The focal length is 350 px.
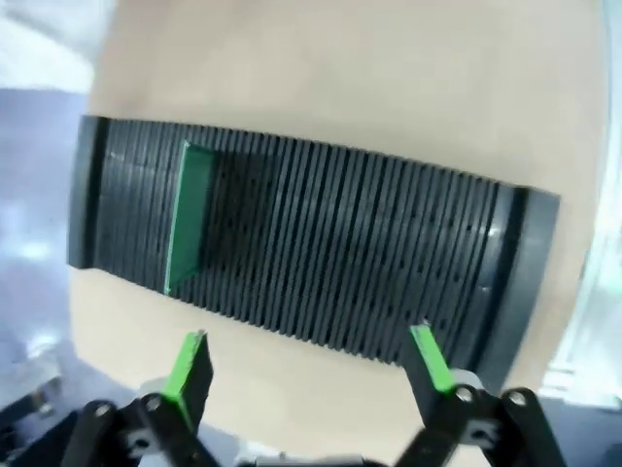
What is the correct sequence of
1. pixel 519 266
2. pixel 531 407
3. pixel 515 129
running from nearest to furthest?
1. pixel 531 407
2. pixel 519 266
3. pixel 515 129

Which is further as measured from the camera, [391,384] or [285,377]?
[285,377]

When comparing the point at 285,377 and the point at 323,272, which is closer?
the point at 323,272

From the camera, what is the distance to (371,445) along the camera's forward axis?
330mm

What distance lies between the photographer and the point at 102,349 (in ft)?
1.36

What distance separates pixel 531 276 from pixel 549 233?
0.04 meters

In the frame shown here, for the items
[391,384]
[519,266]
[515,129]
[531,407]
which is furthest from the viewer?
[391,384]

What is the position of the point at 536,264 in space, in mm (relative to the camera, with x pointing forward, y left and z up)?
(237, -178, -20)

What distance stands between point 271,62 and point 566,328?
39.8 centimetres

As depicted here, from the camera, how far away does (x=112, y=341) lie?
40.7cm

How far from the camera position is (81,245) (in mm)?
346

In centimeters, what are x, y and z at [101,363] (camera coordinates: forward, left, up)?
(42.2, 30.0, -17.8)

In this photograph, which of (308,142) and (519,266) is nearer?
(519,266)

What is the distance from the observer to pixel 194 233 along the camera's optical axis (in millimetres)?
310

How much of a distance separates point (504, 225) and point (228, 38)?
0.32 metres

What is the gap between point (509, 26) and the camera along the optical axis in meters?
0.26

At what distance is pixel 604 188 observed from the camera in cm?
25.3

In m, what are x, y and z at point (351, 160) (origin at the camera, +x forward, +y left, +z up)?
(0.287, -0.034, 0.066)

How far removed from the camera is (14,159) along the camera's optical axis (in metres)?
1.46

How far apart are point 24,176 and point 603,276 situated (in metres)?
2.21

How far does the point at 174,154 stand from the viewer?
0.33 meters

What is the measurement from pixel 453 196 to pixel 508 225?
53 mm

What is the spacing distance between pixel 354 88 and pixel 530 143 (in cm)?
17.1
